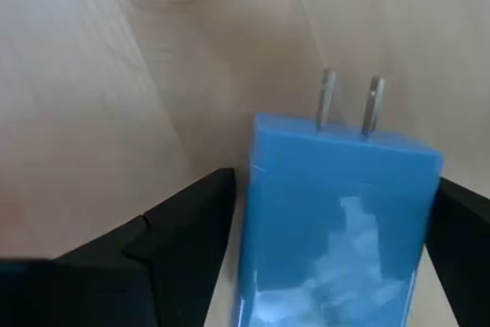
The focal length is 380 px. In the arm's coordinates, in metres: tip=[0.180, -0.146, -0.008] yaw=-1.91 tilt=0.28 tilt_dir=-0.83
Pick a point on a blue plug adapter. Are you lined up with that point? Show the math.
Blue plug adapter: pixel (334, 222)
Going straight down, the gripper lands at: (323, 186)
Offset right in the image ≈ -0.001 m
Offset up in the image ≈ -0.003 m
Image right, in the arm's axes = (cos(yaw), sin(yaw)) = (cos(-1.91), sin(-1.91)) = (-0.333, -0.943)
Image up, in the arm's axes = (-sin(yaw), cos(yaw)) = (0.943, -0.333)
Move = offset right × image right + offset up × image up = -0.001 × (-0.333, -0.943) + (-0.003) × (0.943, -0.333) = (-0.002, 0.002) m
Goal = tip + move = (0.180, -0.146) + (-0.002, 0.002) = (0.178, -0.144) m
Length of the move = √((-0.002)² + 0.002²) = 0.003 m
Lined up (within 0.02 m)? 0.003 < 0.02, so yes
